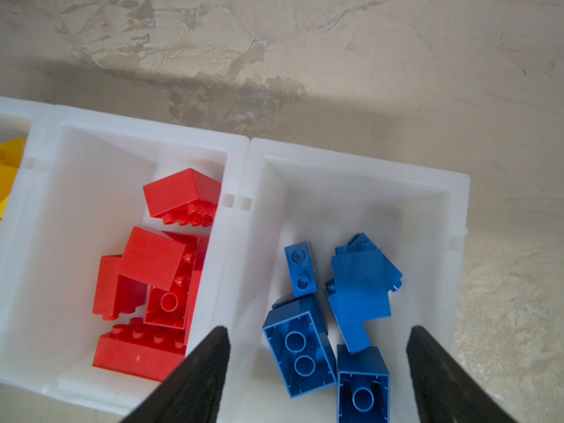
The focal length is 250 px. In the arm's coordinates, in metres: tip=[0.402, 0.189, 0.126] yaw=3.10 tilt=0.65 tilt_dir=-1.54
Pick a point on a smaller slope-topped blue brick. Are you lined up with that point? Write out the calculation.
Smaller slope-topped blue brick: pixel (299, 256)
Spot straight below the gripper: (326, 300)
Error right in the image ≈ -0.018 m
Error up in the image ≈ 0.031 m
Image right, in the arm's axes = (cos(yaw), sin(yaw)) = (cos(3.10), sin(3.10)) = (-0.999, 0.042)
Image up, in the arm's axes = (-sin(yaw), cos(yaw)) = (-0.042, -0.999)
Move = error right × image right + error up × image up = -0.018 × (-0.999, 0.042) + 0.031 × (-0.042, -0.999) = (0.017, -0.032) m
Goal = tip + move = (0.402, 0.189) + (0.017, -0.032) = (0.419, 0.157) m
Length of the move = √(0.017² + (-0.032)²) = 0.036 m
Lined up (within 0.02 m)? 0.036 ≥ 0.02, so no
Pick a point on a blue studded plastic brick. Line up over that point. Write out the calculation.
Blue studded plastic brick: pixel (362, 371)
Spot straight below the gripper: (326, 300)
Error right in the image ≈ 0.022 m
Error up in the image ≈ -0.034 m
Image right, in the arm's axes = (cos(yaw), sin(yaw)) = (cos(3.10), sin(3.10)) = (-0.999, 0.042)
Image up, in the arm's axes = (-sin(yaw), cos(yaw)) = (-0.042, -0.999)
Move = error right × image right + error up × image up = 0.022 × (-0.999, 0.042) + (-0.034) × (-0.042, -0.999) = (-0.021, 0.035) m
Goal = tip + move = (0.402, 0.189) + (-0.021, 0.035) = (0.381, 0.224) m
Length of the move = √((-0.021)² + 0.035²) = 0.041 m
Lined up before the move (within 0.02 m)? 0.041 ≥ 0.02, so no
